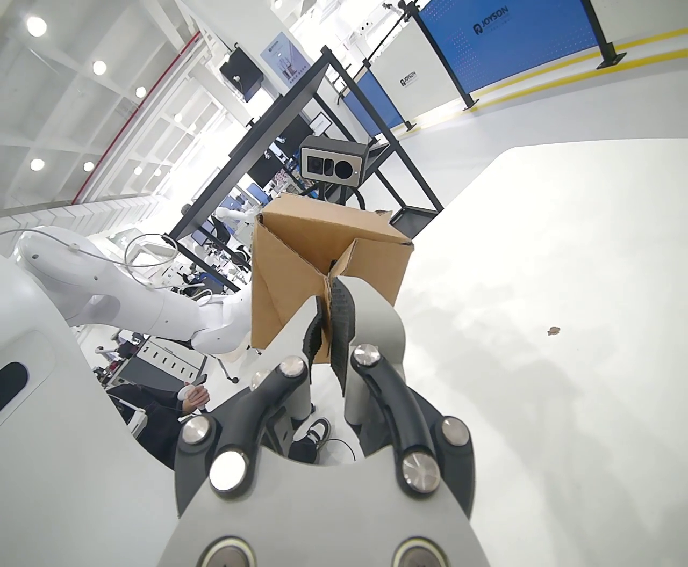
**How far is the small brown scrap @ (553, 331) from where the picture was taken? Give it in centimetres.**
30

**How far apart are the small brown scrap @ (553, 331) and the spot at pixel (443, 181) in real space, point to point? Give it in centimetres.**
198

**Which of these is closer to the viewer: the carton @ (301, 269) or the spot at pixel (443, 181)?**
carton @ (301, 269)

**How far back from the lens is the spot at pixel (81, 517)? Give it in centimetres.**
20

